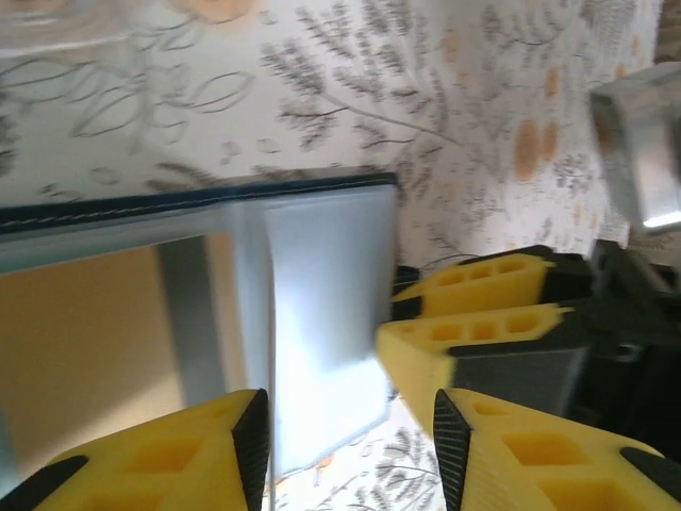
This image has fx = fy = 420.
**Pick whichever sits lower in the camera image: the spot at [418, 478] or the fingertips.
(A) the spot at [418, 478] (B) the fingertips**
(A)

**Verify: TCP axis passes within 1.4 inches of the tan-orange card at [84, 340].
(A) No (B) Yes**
(A)

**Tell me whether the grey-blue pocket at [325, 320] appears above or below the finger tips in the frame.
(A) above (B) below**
(A)

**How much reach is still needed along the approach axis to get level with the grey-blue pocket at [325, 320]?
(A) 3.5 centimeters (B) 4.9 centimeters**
(B)

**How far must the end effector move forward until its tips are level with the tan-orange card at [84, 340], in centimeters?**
0.6 centimeters.

